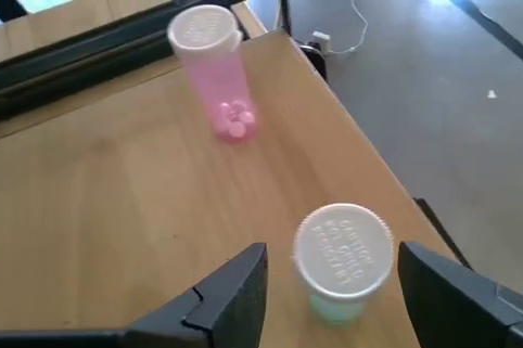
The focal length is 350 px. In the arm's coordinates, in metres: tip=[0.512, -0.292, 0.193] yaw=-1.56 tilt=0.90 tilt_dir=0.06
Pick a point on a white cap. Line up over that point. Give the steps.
White cap: at (344, 249)
Spot straight below the gripper: (339, 255)
Gap right in the picture ≈ 0.001 m
Gap up in the picture ≈ -0.006 m
Picture right, in the arm's axes = (cos(yaw), sin(yaw)) = (cos(-1.56), sin(-1.56)) = (0.011, -1.000)
Picture up, in the arm's axes = (-sin(yaw), cos(yaw)) = (1.000, 0.011)
Move = gap right × picture right + gap up × picture up = 0.001 × (0.011, -1.000) + (-0.006) × (1.000, 0.011) = (-0.006, -0.001) m
Target = tip + move = (0.512, -0.292) + (-0.006, -0.001) = (0.506, -0.293) m
Distance to move = √((-0.006)² + (-0.001)²) = 0.006 m
Lined up before the move (within 0.02 m)? 0.006 < 0.02, so yes
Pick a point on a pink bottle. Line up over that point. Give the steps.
Pink bottle: at (211, 67)
Spot straight below the gripper: (339, 255)
Gap right in the picture ≈ -0.047 m
Gap up in the picture ≈ 0.074 m
Picture right, in the arm's axes = (cos(yaw), sin(yaw)) = (cos(-1.56), sin(-1.56)) = (0.011, -1.000)
Picture up, in the arm's axes = (-sin(yaw), cos(yaw)) = (1.000, 0.011)
Move = gap right × picture right + gap up × picture up = -0.047 × (0.011, -1.000) + 0.074 × (1.000, 0.011) = (0.073, 0.048) m
Target = tip + move = (0.512, -0.292) + (0.073, 0.048) = (0.585, -0.244) m
Distance to move = √(0.073² + 0.048²) = 0.087 m
Lined up before the move (within 0.02 m)? 0.087 ≥ 0.02, so no
